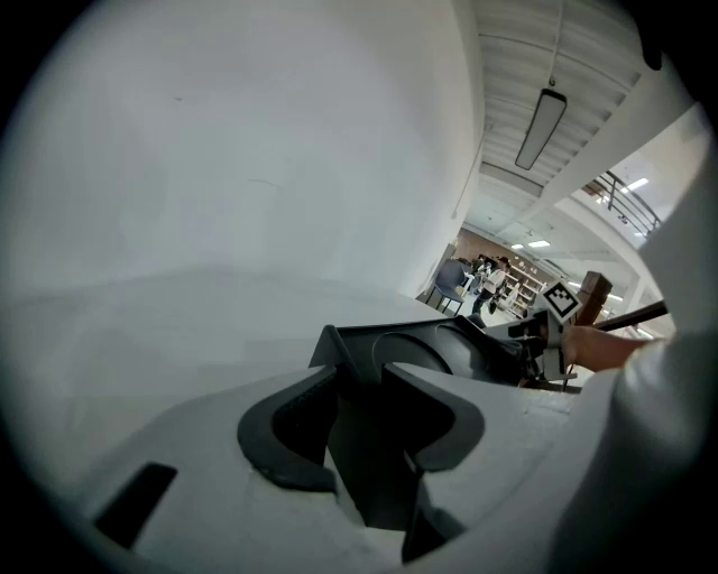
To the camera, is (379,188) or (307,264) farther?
(379,188)

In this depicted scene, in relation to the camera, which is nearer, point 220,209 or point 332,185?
point 220,209

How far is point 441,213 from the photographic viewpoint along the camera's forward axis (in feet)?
4.61

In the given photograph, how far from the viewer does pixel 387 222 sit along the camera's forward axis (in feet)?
2.24

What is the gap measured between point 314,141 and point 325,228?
0.21 meters

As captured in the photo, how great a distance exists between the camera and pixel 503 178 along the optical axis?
7.416ft

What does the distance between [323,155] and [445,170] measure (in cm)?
107.2

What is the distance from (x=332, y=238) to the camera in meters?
0.47

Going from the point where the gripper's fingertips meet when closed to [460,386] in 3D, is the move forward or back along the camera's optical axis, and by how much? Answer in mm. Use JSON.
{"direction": "back", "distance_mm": 38}

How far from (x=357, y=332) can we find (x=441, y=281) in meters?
2.75

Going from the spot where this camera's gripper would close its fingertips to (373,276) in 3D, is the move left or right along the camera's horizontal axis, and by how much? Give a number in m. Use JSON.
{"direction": "right", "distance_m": 0.059}

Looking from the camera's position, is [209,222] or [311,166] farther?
[311,166]

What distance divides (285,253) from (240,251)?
0.10 m

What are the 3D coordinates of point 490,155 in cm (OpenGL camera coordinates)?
(211.7, 208.5, -192.1)

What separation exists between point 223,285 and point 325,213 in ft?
0.92

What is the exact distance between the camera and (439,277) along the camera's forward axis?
8.455ft

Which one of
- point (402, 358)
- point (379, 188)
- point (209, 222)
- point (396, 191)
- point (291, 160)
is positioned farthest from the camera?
point (396, 191)

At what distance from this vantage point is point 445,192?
3.918 ft

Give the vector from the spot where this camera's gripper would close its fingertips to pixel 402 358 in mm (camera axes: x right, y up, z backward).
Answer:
(26, -6, -16)

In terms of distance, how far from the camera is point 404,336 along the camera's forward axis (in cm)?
14.2

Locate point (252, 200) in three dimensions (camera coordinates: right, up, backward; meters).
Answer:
(-0.184, 0.145, -0.246)

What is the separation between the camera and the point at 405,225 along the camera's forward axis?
2.818ft

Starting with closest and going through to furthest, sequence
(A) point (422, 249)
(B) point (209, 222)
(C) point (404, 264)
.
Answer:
(B) point (209, 222) < (C) point (404, 264) < (A) point (422, 249)

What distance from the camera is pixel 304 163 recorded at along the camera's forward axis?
0.28 metres

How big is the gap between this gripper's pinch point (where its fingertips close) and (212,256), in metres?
0.31

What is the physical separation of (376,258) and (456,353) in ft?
2.15

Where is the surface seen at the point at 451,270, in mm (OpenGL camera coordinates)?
(1476, 210, -2525)
